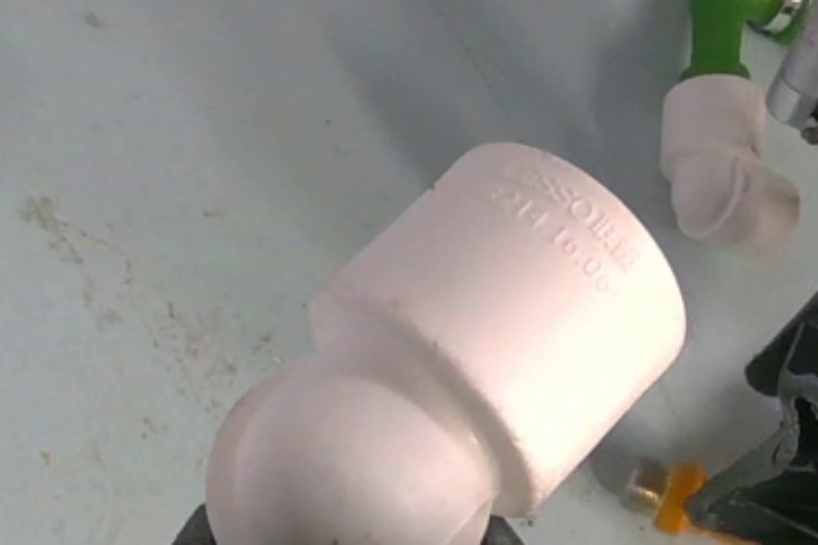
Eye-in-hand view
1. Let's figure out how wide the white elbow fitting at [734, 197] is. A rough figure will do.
Around 3 centimeters across.
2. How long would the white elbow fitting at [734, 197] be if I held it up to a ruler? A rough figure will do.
Around 7 centimeters long.
